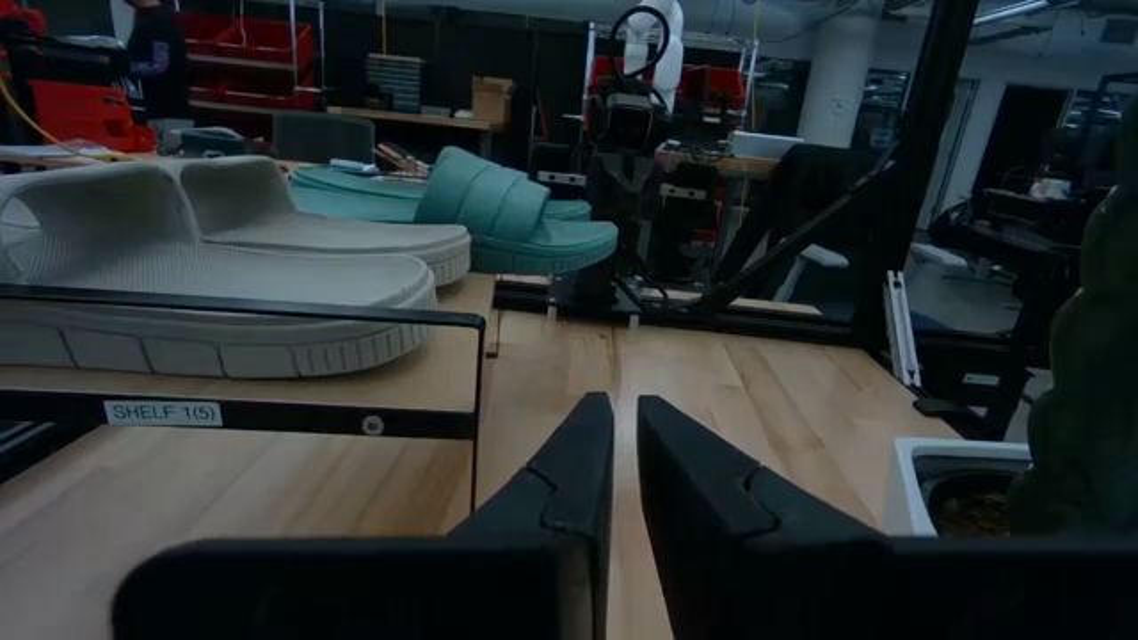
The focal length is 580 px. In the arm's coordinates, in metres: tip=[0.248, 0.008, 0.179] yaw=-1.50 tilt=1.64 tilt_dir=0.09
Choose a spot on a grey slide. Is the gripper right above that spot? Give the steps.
Grey slide: at (112, 242)
Spot straight below the gripper: below the picture
Gap right in the picture: about -0.201 m
Gap up in the picture: about 0.133 m
Picture right, in the arm's axes = (cos(yaw), sin(yaw)) = (cos(-1.50), sin(-1.50)) = (0.071, -0.997)
Picture up, in the arm's axes = (-sin(yaw), cos(yaw)) = (0.997, 0.071)
Move = gap right * picture right + gap up * picture up = -0.201 * (0.071, -0.997) + 0.133 * (0.997, 0.071) = (0.118, 0.210) m
New position = tip + move = (0.248, 0.008) + (0.118, 0.210) = (0.366, 0.218) m
Distance to move = sqrt(0.118^2 + 0.210^2) = 0.241 m
Lined up (within 0.02 m)? 0.241 >= 0.02, so no
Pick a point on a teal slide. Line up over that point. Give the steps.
Teal slide: at (480, 196)
Spot straight below the gripper: below the picture
Gap right in the picture: about -0.076 m
Gap up in the picture: about 0.286 m
Picture right, in the arm's axes = (cos(yaw), sin(yaw)) = (cos(-1.50), sin(-1.50)) = (0.071, -0.997)
Picture up, in the arm's axes = (-sin(yaw), cos(yaw)) = (0.997, 0.071)
Move = gap right * picture right + gap up * picture up = -0.076 * (0.071, -0.997) + 0.286 * (0.997, 0.071) = (0.280, 0.096) m
New position = tip + move = (0.248, 0.008) + (0.280, 0.096) = (0.528, 0.104) m
Distance to move = sqrt(0.280^2 + 0.096^2) = 0.296 m
Lined up to begin with (within 0.02 m)? 0.296 >= 0.02, so no
